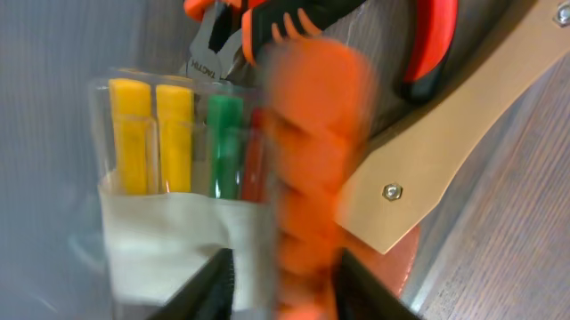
Which of point (163, 72) and point (289, 44) is the camera farther from? Point (163, 72)
How far back is point (142, 21) relative to point (456, 87), as seen by the camera? [centimetres] About 2.3 cm
If I'm looking through this camera, how far away is point (327, 212)? [centimetres] About 8.9 cm
Can you tell how far point (542, 132) is from the camera? [centimetres] About 11.8 cm
the depth at point (154, 153)? [centimetres] About 9.4 cm
